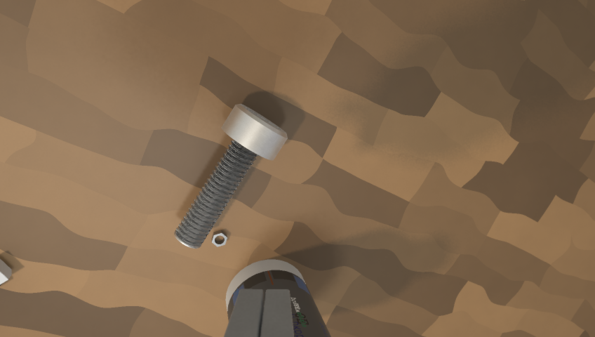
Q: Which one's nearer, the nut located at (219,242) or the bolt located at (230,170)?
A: Closer: the bolt
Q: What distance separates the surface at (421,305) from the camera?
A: Approximately 14 inches.
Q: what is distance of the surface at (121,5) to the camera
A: Close to 9 inches.
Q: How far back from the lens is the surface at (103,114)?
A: 10 inches or so.
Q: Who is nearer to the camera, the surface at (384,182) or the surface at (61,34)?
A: That's the surface at (61,34).
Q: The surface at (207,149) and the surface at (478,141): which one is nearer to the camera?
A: The surface at (207,149) sits closer.
